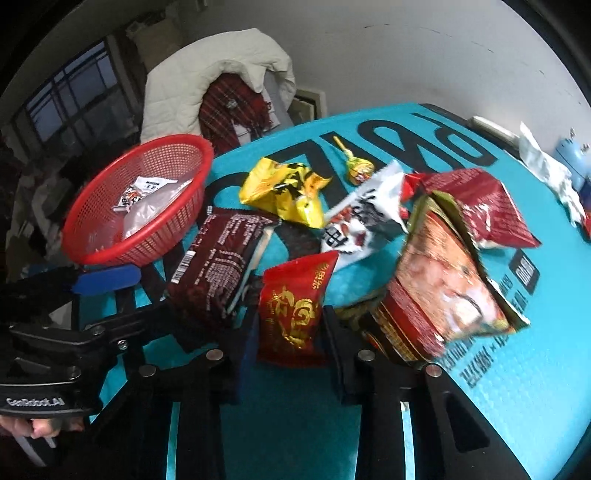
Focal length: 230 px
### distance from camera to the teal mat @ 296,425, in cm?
approx. 9.9 centimetres

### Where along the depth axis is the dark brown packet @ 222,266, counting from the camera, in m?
approx. 0.142 metres

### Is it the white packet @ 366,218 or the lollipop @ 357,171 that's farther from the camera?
the lollipop

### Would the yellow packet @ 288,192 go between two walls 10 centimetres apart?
yes

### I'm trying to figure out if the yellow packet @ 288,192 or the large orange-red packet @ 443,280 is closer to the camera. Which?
the large orange-red packet

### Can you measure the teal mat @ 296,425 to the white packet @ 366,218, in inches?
approx. 4.9 inches

